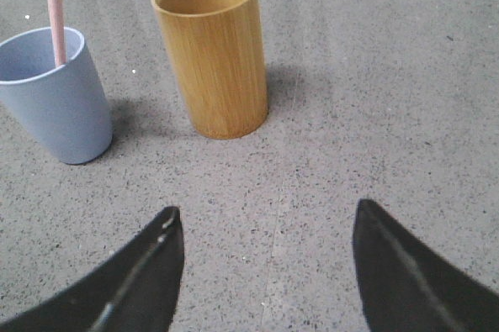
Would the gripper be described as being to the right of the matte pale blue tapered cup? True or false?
True

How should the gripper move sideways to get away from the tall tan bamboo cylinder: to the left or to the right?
right

